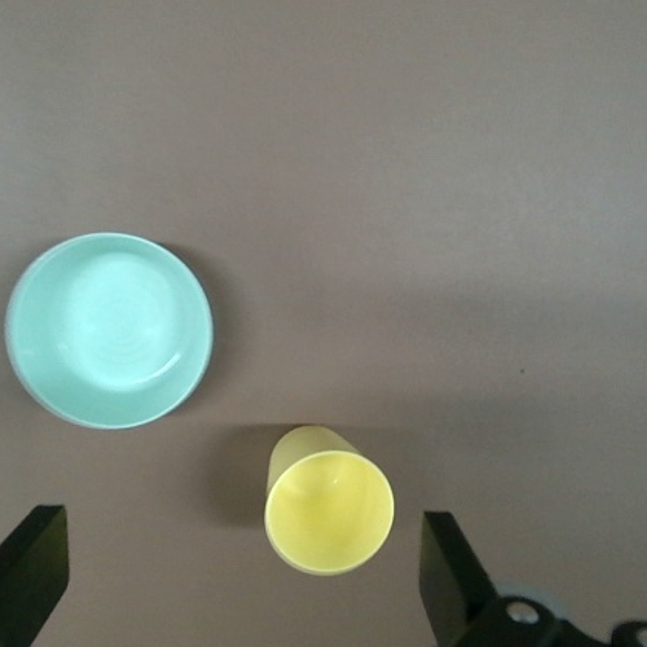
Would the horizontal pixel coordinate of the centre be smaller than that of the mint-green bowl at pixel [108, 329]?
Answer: No
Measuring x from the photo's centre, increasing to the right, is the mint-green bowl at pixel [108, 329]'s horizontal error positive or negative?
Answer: Negative
